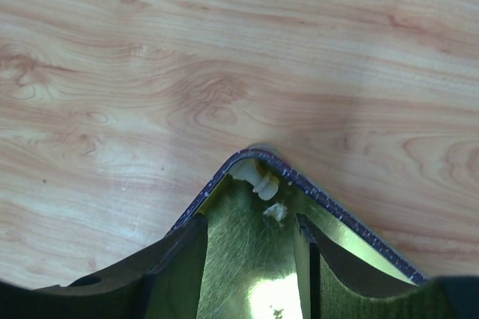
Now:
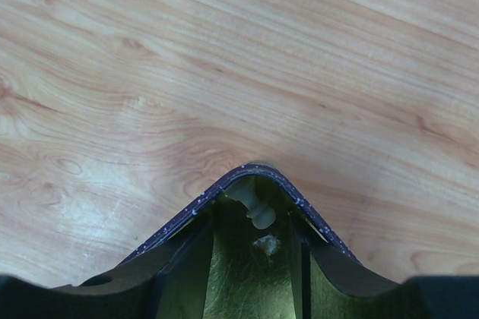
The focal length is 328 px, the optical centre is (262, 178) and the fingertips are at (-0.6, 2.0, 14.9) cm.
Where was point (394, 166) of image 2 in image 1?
[375, 65]
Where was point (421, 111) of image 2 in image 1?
[391, 9]
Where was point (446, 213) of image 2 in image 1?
[429, 100]
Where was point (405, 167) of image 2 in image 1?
[384, 64]
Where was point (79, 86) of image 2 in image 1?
[91, 46]
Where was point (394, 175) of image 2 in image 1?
[376, 73]
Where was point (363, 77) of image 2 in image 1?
out of view
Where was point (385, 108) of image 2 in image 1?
[357, 13]
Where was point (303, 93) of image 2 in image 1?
[281, 14]
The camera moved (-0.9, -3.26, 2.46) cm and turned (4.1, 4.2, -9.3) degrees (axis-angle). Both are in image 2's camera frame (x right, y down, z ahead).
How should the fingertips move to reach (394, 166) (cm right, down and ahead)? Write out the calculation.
Match in image 1: (375, 65)
Lens distortion: small
Corrected for the turn = (375, 65) rotated by (-4.1, -4.2, 9.3) degrees = (361, 110)
Disparity in y = 110 − 166 = -56 px
Pixels from centre = 110 − 178 = -68 px
Depth = (focal length × move down − pixels from centre × move ahead) ÷ disparity = (328 × (-3.26) − (-68) × 2.46) ÷ (-56) = (-1069.28 − (-167.28)) ÷ (-56) = -902 ÷ (-56) = 16.1 cm
Right of the camera = (x − centre x) × depth ÷ focal length = (394 − 262) × 16.1 ÷ 328 = 6.5 cm
Down from the camera = (y − centre y) × depth ÷ focal length = (166 − 178) × 16.1 ÷ 328 = -0.6 cm
From the fingertips = (right, down, depth) − fingertips = (6.5, -0.6, 16.1) − (-0.6, 2.0, 14.9) = (7.1, -2.6, 1.2) cm
Between the fingers? no
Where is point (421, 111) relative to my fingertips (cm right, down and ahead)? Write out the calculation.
Match in image 1: (391, 9)
Lens distortion: small
Corrected for the turn = (391, 9) rotated by (-4.1, -4.2, 9.3) degrees = (383, 61)
Disparity in y = 61 − 111 = -50 px
Pixels from centre = 61 − 178 = -117 px
Depth = (focal length × move down − pixels from centre × move ahead) ÷ disparity = (328 × (-3.26) − (-117) × 2.46) ÷ (-50) = (-1069.28 − (-287.82)) ÷ (-50) = -781.46 ÷ (-50) = 15.6 cm
Right of the camera = (x − centre x) × depth ÷ focal length = (421 − 262) × 15.6 ÷ 328 = 7.6 cm
Down from the camera = (y − centre y) × depth ÷ focal length = (111 − 178) × 15.6 ÷ 328 = -3.2 cm
From the fingertips = (right, down, depth) − fingertips = (7.6, -3.2, 15.6) − (-0.6, 2.0, 14.9) = (8.2, -5.2, 0.7) cm
Between the fingers? no
